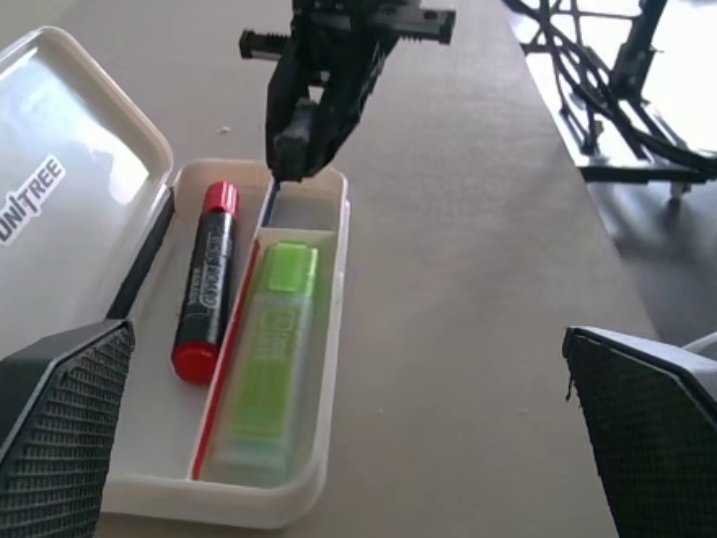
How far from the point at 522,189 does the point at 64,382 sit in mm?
310

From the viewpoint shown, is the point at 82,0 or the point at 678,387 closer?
the point at 678,387

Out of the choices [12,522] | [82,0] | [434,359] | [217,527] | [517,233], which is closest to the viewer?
[12,522]

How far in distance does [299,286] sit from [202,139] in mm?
159

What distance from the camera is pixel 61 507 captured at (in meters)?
0.069

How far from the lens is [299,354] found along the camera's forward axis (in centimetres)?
23.0

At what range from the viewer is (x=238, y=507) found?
0.175m

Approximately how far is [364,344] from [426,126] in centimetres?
21.0

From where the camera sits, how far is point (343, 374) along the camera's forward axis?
0.229 metres

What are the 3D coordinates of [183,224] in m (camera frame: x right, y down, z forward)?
(-0.083, -0.021, 0.302)

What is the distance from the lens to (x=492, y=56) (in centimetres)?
52.0

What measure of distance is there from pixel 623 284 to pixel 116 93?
0.249 meters

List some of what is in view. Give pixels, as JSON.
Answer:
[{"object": "dark floor", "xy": [716, 256]}]

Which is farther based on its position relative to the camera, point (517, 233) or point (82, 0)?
point (82, 0)

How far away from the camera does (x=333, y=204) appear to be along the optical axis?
319 mm

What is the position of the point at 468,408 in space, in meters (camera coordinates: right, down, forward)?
(0.037, 0.047, 0.219)

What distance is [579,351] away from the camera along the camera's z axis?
10.1 cm

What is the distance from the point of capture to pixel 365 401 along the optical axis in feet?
0.722
